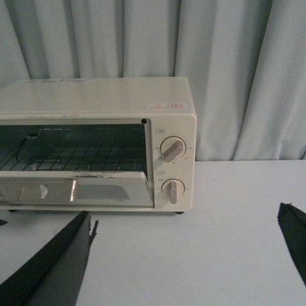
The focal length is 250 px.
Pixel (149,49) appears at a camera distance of 0.467 m.
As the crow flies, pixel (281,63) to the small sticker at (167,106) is 0.253 m.
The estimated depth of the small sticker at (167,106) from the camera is 0.348 m.
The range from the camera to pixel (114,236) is 0.400 m.
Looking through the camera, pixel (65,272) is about 0.076 m away.
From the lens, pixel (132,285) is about 0.330 m away.
